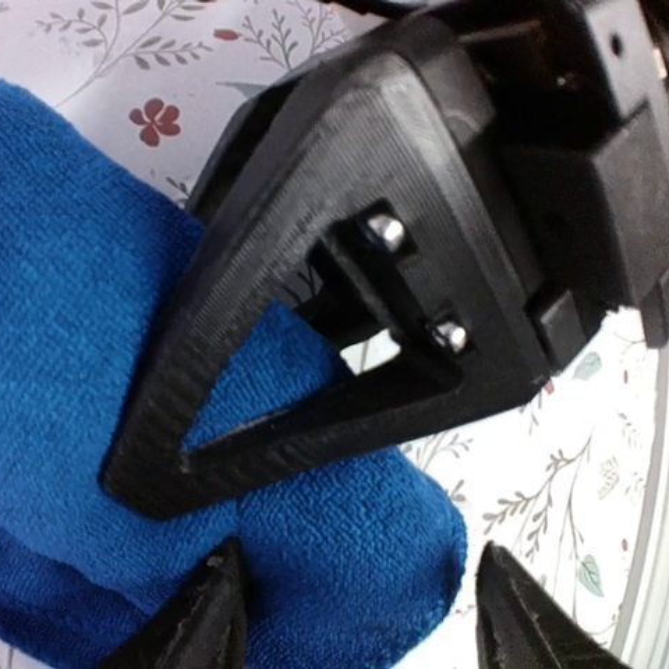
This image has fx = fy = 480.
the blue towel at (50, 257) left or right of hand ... Left
